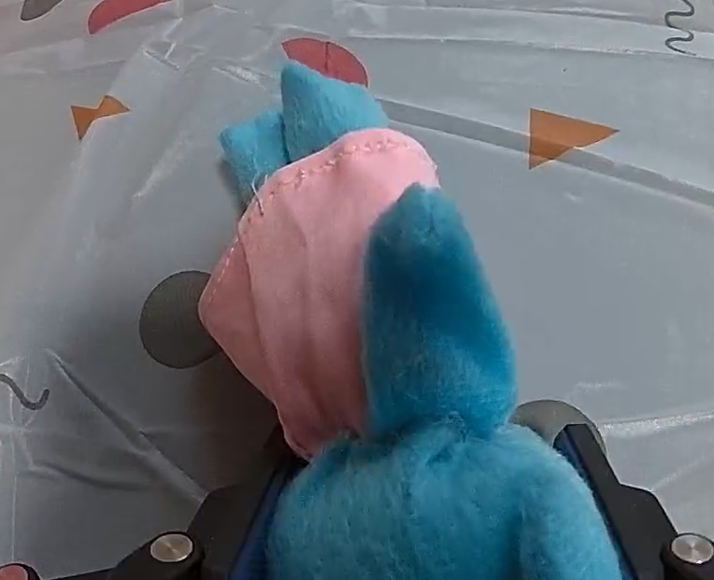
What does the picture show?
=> A blue and pink plush item sits between black gripper fingers above a grey surface printed with colorful shapes.
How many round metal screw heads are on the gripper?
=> Two screw heads.
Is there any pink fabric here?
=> Yes, a piece of pink fabric is part of the blue plush item.
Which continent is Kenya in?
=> Kenya is in Africa.
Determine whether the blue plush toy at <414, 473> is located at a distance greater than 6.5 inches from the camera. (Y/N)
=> N
